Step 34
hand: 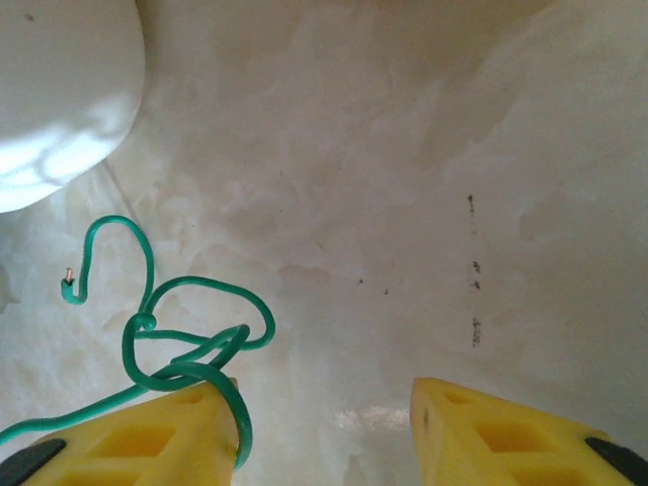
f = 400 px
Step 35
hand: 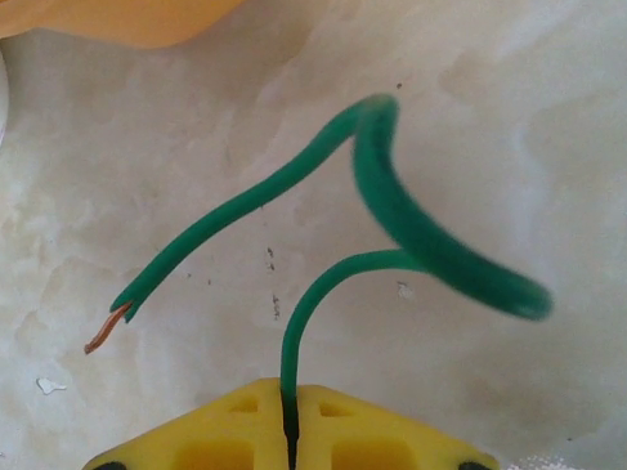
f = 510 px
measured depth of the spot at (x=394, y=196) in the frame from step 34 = 4.2 in
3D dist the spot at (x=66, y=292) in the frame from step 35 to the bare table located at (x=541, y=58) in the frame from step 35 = 7.0 in
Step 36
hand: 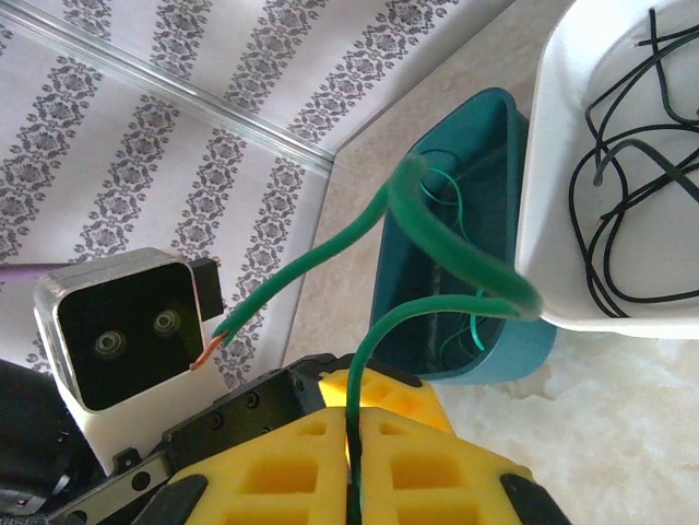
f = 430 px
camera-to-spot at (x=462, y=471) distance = 2.6 in
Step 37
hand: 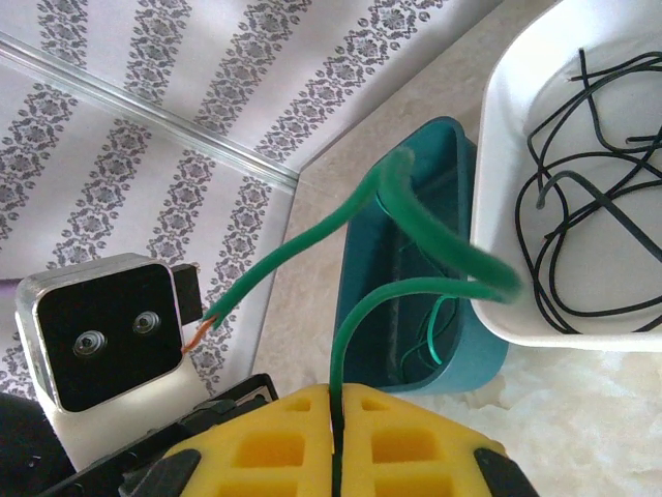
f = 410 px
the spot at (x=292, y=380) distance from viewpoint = 23.1 in
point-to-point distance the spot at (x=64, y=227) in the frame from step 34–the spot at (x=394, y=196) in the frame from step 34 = 6.5 in
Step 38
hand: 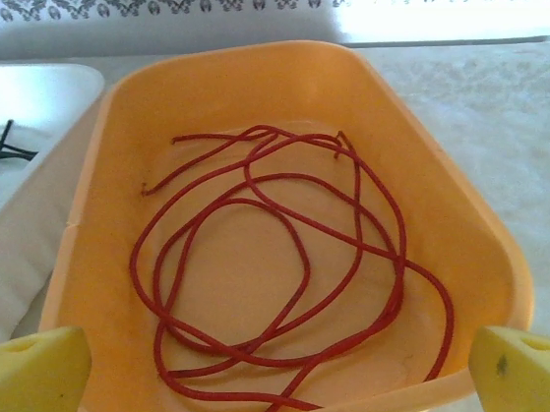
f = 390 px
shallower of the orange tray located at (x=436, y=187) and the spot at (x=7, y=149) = the orange tray located at (x=436, y=187)
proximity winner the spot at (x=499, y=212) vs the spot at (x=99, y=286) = the spot at (x=99, y=286)
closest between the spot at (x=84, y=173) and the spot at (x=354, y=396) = the spot at (x=354, y=396)
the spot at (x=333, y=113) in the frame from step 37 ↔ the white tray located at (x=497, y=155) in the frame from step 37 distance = 18.4 in
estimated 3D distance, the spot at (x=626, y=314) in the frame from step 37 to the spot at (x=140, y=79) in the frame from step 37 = 31.5 in
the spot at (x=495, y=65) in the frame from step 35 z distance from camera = 5.0 in
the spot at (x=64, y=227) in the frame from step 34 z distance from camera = 7.4 in
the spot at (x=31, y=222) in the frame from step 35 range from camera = 7.7 in
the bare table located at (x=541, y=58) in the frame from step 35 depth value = 4.8 in
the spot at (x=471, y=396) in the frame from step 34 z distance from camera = 3.1 in
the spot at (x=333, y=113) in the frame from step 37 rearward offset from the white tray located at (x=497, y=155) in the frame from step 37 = 16.4 in
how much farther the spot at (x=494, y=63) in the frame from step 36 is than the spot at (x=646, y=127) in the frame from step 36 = 8.0 in
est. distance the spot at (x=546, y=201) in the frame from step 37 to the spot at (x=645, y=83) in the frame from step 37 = 3.8 in
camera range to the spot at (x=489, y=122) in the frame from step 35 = 5.0 in
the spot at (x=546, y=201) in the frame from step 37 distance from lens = 12.1 in
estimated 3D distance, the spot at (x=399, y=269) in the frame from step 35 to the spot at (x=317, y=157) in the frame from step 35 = 1.6 in
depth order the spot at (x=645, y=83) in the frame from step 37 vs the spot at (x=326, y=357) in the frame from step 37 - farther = the spot at (x=326, y=357) in the frame from step 37
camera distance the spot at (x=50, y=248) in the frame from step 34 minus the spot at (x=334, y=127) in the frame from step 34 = 3.4 in
